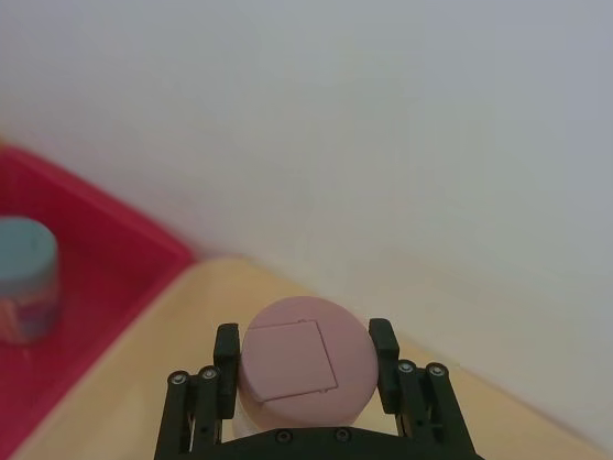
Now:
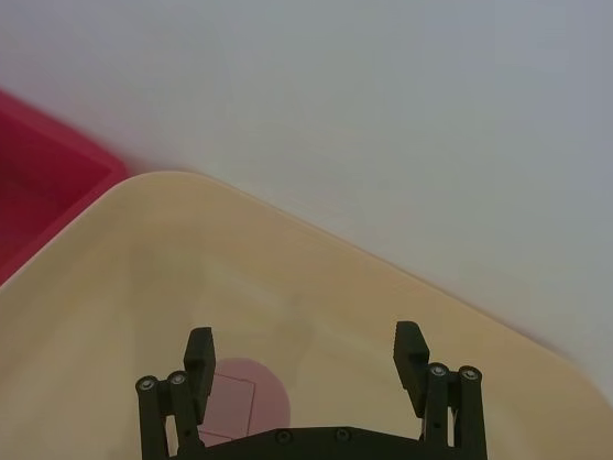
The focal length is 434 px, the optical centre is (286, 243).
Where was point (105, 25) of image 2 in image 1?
[187, 139]
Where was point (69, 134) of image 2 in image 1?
[145, 224]
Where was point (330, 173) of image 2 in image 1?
[374, 268]
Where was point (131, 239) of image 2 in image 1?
[191, 316]
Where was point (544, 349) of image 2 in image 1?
[573, 437]
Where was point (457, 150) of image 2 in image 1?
[489, 258]
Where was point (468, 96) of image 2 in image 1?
[499, 216]
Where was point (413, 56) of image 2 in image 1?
[452, 183]
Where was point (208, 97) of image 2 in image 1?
[270, 200]
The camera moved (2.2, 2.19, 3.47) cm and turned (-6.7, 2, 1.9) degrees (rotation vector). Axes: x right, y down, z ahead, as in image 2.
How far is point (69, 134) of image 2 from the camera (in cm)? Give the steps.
In image 1: (145, 224)
Lens distortion: small
Without the rotation = (145, 224) rotated by (6.7, -2, -1.9) degrees = (125, 177)
Disparity in x = 125 - 69 = 56 px
Pixels from centre = 125 - 286 = -161 px
Depth = (focal length * move right - pixels from centre * move ahead) / disparity = (434 * 2.2 - (-161) * 3.47) / 56 = (954.8 - (-558.67)) / 56 = 1513.47 / 56 = 27.0 cm
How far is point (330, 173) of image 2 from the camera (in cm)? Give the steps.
In image 1: (374, 268)
Lens distortion: small
Without the rotation = (374, 268) rotated by (6.7, -2, -1.9) degrees = (358, 215)
Disparity in y = 215 - 173 = 42 px
Pixels from centre = 215 - 243 = -28 px
Depth = (focal length * move down - pixels from centre * move ahead) / disparity = (434 * 2.19 - (-28) * 3.47) / 42 = (950.46 - (-97.16)) / 42 = 1047.62 / 42 = 24.9 cm
